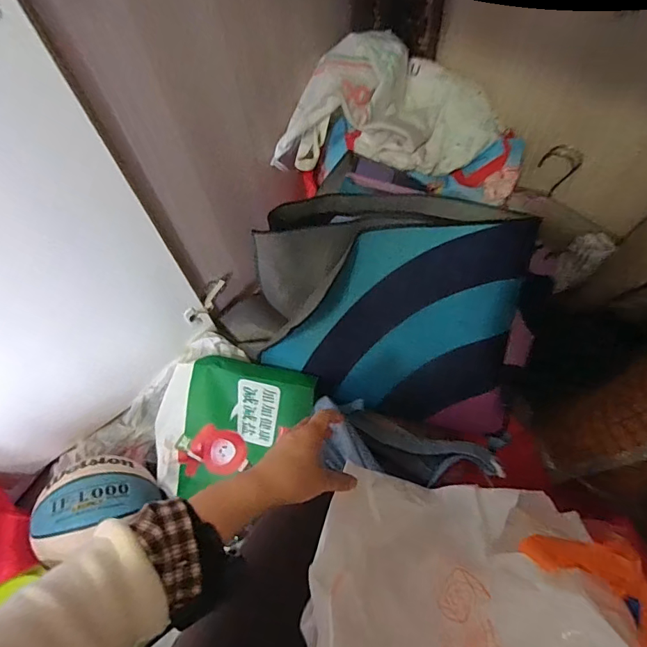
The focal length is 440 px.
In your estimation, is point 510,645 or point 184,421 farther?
point 184,421

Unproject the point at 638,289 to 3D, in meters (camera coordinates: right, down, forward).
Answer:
(0.519, -0.055, 0.727)

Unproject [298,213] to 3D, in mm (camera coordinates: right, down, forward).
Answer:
(-43, -189, 757)

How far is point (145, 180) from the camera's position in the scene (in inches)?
26.57

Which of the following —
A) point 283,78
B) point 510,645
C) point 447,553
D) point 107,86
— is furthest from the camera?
point 283,78

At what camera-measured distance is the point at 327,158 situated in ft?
2.97

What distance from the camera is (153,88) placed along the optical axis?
0.61 m

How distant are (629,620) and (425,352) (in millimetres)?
483

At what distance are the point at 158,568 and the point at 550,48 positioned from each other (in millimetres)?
934

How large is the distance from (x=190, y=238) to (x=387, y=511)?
1.874 feet

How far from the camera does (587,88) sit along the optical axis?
0.76 m

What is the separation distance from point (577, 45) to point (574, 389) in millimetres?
588

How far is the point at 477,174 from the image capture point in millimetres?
859

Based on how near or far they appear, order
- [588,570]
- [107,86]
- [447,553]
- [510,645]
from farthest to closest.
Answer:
[107,86], [447,553], [588,570], [510,645]

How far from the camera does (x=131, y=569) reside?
0.30 meters

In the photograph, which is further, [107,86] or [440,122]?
[440,122]

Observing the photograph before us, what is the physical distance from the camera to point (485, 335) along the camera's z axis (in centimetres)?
76.8

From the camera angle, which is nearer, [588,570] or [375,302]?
[588,570]

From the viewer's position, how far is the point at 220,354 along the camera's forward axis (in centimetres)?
94.0

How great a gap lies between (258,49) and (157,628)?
2.533ft

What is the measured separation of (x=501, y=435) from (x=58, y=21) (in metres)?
0.91

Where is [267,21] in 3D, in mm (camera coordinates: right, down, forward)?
(-88, -476, 698)

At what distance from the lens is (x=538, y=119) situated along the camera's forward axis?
831 millimetres
